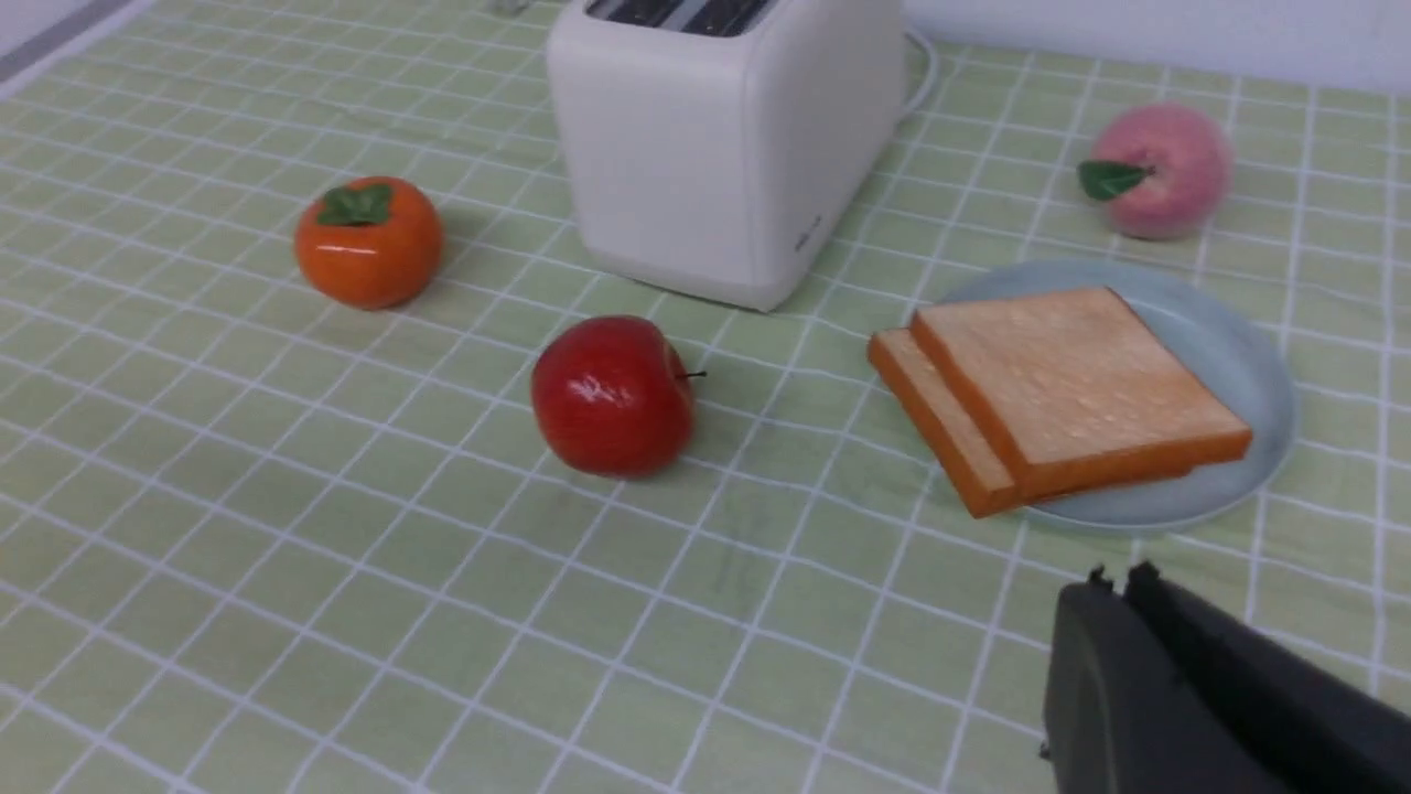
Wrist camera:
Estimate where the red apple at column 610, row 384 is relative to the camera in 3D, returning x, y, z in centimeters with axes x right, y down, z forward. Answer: (-5.4, -1.4, 46.3)
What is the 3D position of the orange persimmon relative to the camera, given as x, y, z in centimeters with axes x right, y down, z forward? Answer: (-21.0, -10.4, 59.0)
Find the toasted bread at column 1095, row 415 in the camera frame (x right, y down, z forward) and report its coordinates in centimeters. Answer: (16.7, 0.0, 45.4)
